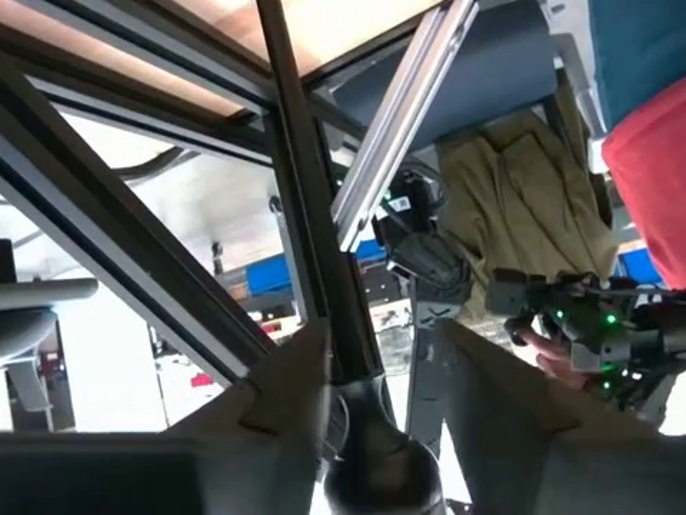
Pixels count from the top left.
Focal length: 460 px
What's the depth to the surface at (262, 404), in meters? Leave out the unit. 0.065
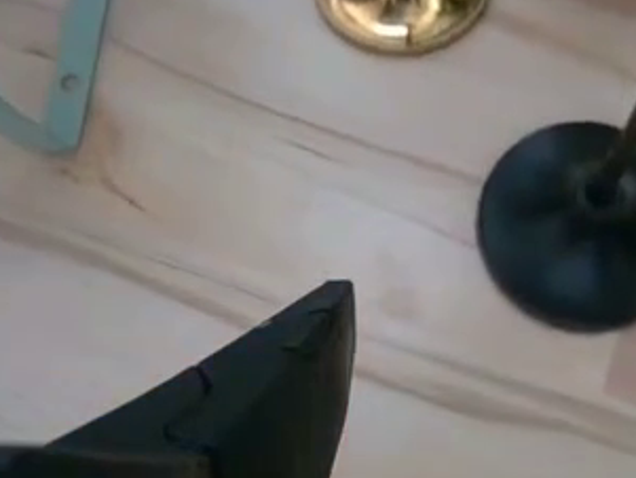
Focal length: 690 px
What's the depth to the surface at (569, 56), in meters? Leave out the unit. 0.229
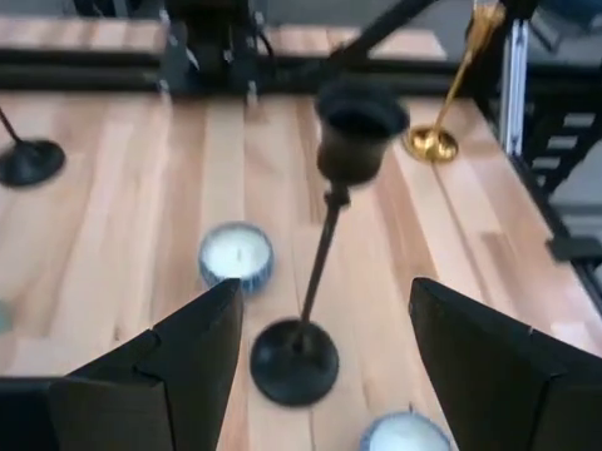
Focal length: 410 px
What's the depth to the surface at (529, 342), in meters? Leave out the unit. 0.069
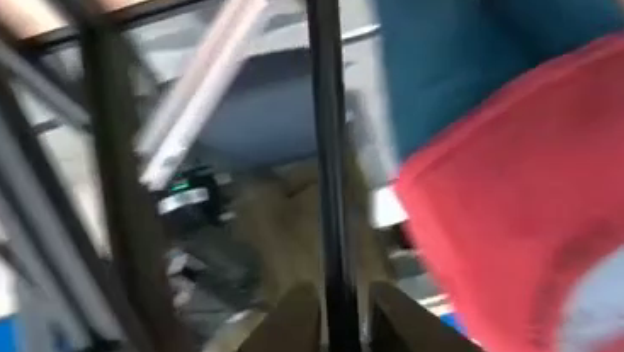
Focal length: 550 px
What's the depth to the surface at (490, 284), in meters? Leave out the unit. 0.608
